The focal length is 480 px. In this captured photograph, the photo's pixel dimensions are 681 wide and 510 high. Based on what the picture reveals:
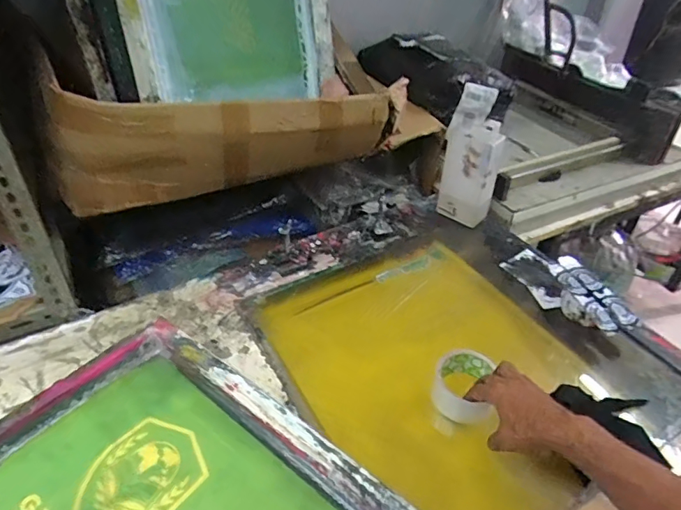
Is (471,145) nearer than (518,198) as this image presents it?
Yes

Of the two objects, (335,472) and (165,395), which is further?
(165,395)

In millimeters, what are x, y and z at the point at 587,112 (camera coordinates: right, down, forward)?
(635, -367, 1237)

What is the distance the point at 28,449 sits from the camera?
2.073 ft

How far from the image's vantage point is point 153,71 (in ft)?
2.724

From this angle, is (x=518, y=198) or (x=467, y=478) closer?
(x=467, y=478)

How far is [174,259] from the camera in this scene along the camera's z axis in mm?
1108

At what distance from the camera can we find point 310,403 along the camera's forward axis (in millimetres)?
722

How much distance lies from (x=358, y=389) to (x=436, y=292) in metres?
0.260

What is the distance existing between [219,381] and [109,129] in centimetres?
42.3

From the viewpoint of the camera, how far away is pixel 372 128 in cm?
87.6

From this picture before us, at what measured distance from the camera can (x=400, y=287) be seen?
3.000 feet

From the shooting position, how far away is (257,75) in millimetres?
969

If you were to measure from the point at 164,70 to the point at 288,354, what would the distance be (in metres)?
0.543

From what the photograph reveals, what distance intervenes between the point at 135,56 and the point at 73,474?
641 millimetres

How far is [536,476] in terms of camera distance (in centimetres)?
61.7

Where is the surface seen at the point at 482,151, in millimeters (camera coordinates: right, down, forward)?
(267, -195, 904)

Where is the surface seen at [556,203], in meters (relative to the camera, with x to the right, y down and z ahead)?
(0.492, -0.119, 1.096)

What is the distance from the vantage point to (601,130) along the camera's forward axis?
1179 mm

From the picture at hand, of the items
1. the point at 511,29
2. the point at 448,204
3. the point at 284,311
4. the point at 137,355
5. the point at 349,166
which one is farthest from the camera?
the point at 511,29

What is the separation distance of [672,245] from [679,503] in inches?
58.96

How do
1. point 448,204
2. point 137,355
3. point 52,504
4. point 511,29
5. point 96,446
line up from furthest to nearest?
point 511,29 > point 448,204 > point 137,355 > point 96,446 > point 52,504

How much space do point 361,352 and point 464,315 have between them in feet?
0.666
